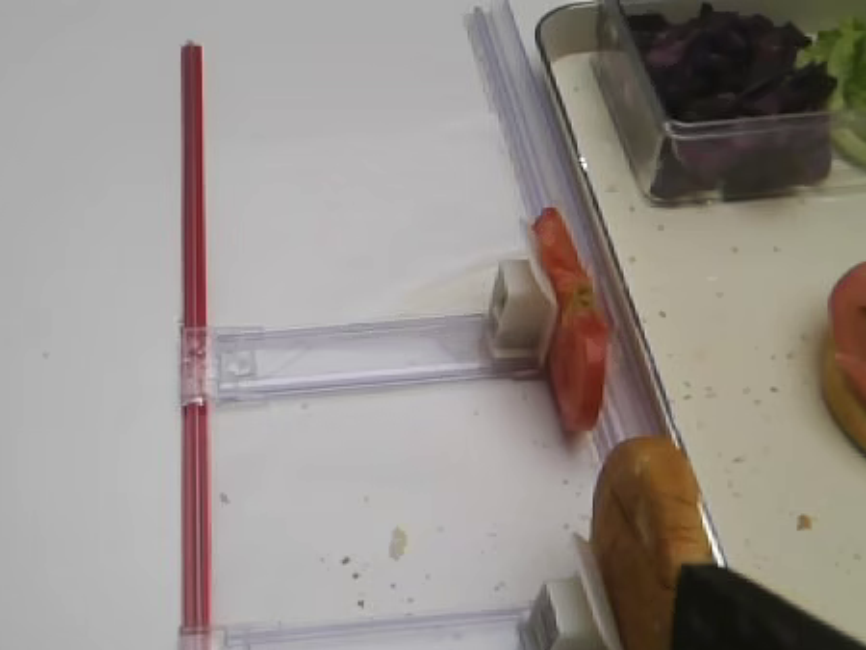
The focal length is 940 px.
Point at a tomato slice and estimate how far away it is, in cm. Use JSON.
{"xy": [578, 341], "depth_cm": 35.0}
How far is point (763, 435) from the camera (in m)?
0.378
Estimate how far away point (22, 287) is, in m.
0.438
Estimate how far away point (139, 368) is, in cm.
41.0
